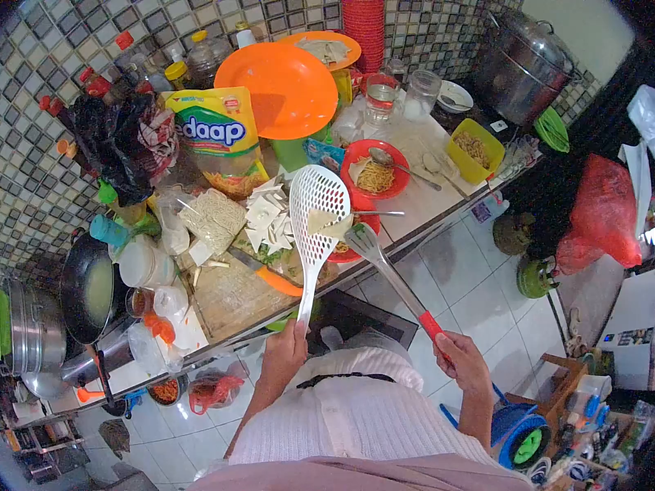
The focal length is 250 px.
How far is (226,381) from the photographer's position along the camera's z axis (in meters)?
1.136

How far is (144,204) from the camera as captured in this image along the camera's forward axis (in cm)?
44.8

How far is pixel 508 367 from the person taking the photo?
125.0 cm

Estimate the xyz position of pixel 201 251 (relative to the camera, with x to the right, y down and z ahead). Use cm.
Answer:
(-26.7, 1.2, 48.9)

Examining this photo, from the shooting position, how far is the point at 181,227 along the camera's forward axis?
0.470m

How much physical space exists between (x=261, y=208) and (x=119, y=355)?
662 millimetres

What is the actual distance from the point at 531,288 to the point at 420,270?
79.9 centimetres

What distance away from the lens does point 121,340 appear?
1.667 ft

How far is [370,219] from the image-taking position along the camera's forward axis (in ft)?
1.614

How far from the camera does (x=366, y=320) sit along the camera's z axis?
1.308 m

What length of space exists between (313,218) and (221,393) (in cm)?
116.6

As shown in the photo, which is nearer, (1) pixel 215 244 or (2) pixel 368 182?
(1) pixel 215 244

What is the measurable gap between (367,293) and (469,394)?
3.596 feet

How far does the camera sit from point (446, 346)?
1.020 feet

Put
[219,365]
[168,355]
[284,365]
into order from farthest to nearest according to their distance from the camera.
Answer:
[219,365], [168,355], [284,365]

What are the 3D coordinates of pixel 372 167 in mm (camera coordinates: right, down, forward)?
(98, -168, 520)

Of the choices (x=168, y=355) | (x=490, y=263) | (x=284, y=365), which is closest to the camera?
(x=284, y=365)

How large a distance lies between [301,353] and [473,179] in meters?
0.616

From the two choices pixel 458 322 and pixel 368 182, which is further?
pixel 458 322

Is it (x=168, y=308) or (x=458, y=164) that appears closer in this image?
(x=168, y=308)

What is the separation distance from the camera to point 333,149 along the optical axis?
453mm

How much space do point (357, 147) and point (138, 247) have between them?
517mm

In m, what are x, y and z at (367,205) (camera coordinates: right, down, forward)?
(0.083, -0.083, 0.510)
